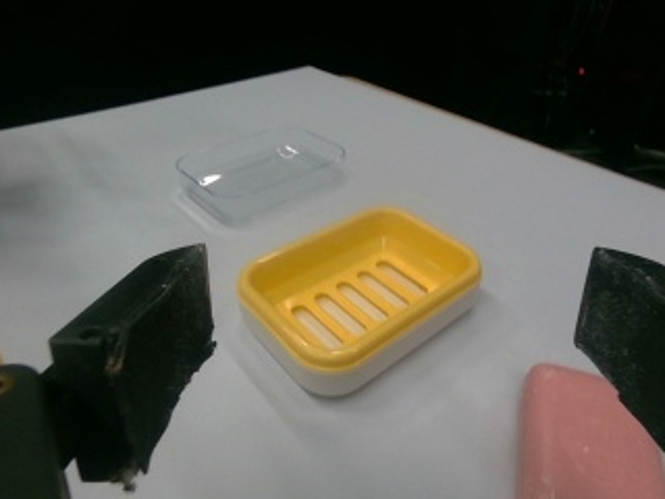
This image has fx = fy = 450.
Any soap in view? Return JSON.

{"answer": true}

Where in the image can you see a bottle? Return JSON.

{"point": null}

